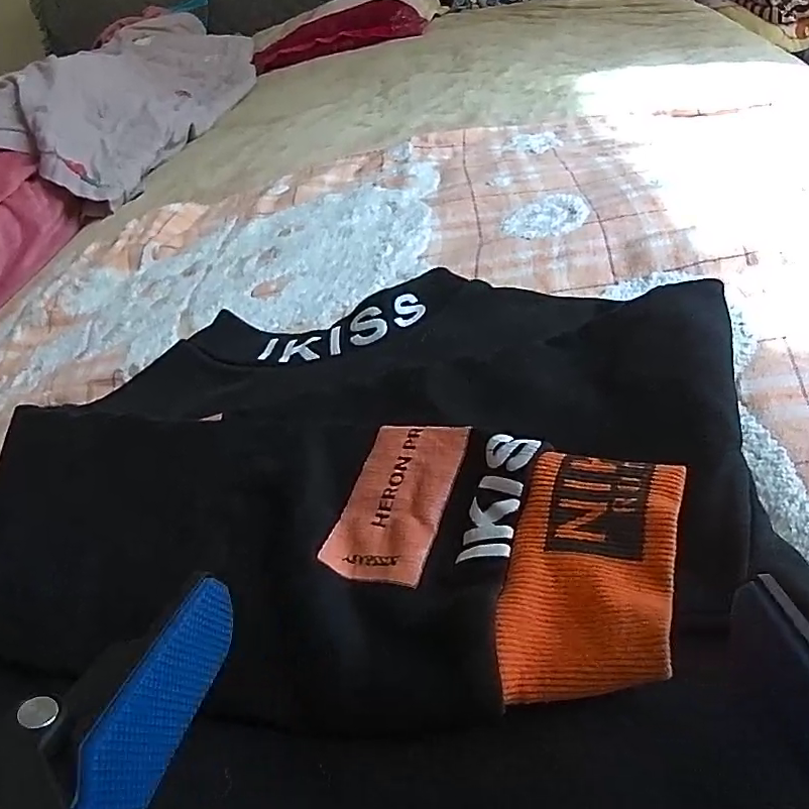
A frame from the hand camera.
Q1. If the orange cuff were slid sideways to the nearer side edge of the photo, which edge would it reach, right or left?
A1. Right.

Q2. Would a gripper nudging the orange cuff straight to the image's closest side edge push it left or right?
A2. Right.

